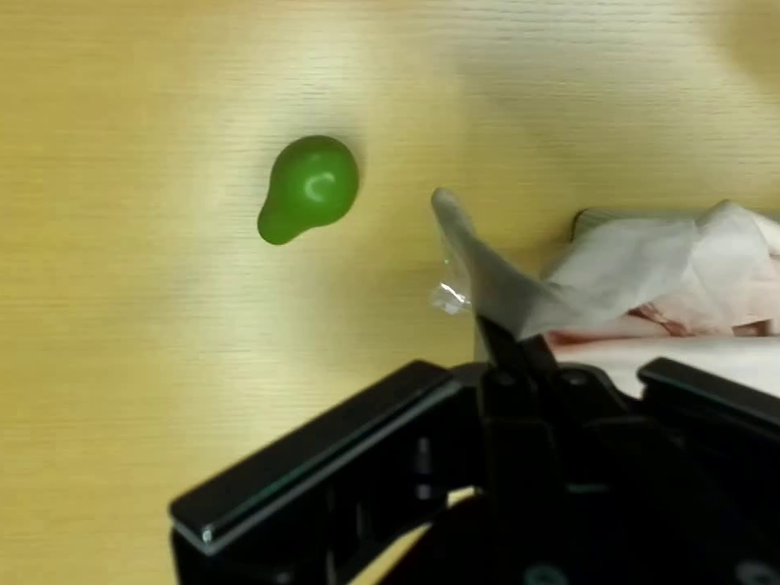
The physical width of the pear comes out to 62 millimetres.
